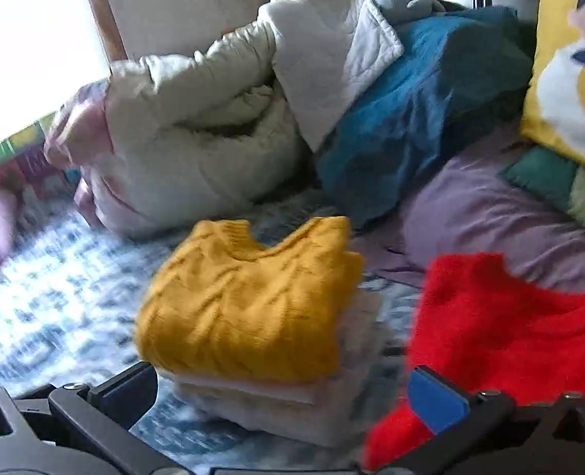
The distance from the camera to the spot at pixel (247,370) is 10.8 in.
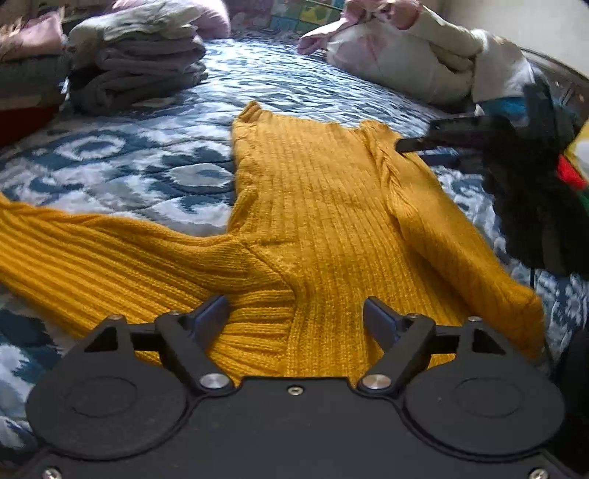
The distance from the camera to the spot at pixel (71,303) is 4.1 in.
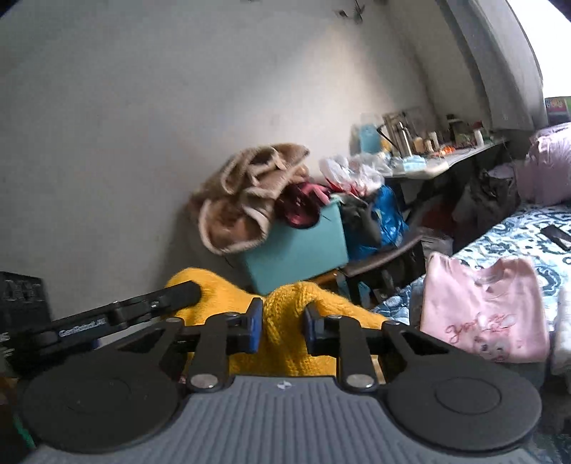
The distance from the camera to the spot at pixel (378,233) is 41.4 in.
